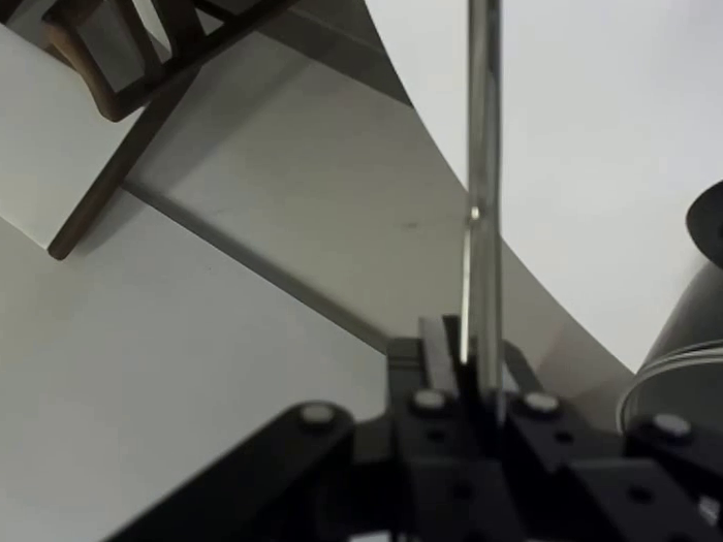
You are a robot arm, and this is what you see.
### Depth reading at the long metal spoon at (484, 117)? Reply in plain English.
Somewhere near 0.14 m.

### Estimate the distance between the camera and the point at (220, 70). Reply in plain English.
That's 1.60 m.

### Is the camera more than 0.7 m away from the point at (282, 277)?
yes

### Can you tell me which is farther away, the point at (648, 247) or the point at (96, 393)? Reply in plain English.
Looks like the point at (96, 393).

### I need to know which of the point at (691, 292) and the point at (219, 69) is farther from the camera. Reply in plain English.
I'd go with the point at (219, 69).

### At what distance from the camera does the point at (152, 99) appear? Reply in plain English.
The point at (152, 99) sits about 1.20 m away.

### How far apart are the long metal spoon at (484, 117) and the point at (220, 70) in real space, point to point? Reply in plain English.
About 1.55 m.

